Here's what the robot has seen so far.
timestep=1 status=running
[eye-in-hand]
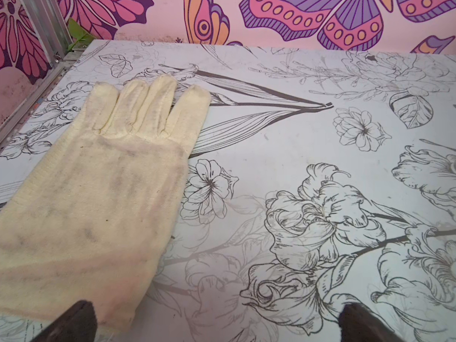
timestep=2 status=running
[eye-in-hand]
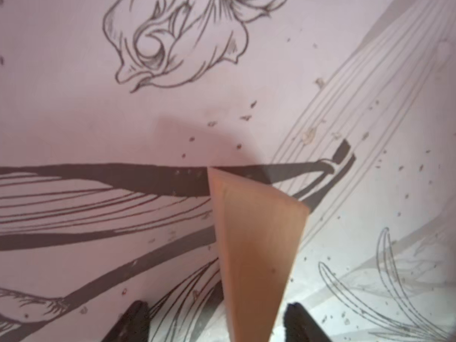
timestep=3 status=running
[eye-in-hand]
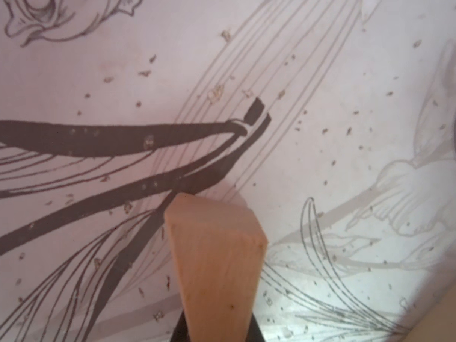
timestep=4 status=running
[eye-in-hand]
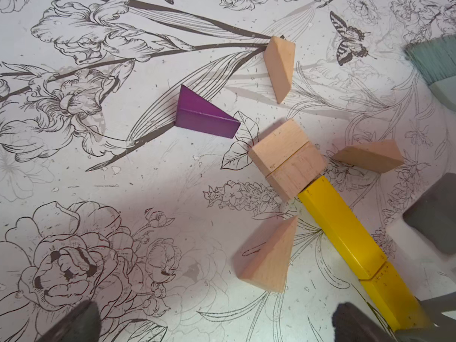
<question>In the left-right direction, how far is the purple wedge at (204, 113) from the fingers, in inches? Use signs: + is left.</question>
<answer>0.5</answer>
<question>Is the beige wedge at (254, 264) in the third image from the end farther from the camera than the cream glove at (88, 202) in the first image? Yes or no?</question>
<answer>No</answer>
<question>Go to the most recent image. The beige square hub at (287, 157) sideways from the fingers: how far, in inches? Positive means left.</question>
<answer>-2.6</answer>
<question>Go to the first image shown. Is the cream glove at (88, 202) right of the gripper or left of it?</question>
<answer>left</answer>
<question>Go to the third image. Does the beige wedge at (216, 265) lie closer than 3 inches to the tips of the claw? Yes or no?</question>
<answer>Yes</answer>
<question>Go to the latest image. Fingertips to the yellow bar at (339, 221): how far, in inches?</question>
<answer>7.1</answer>
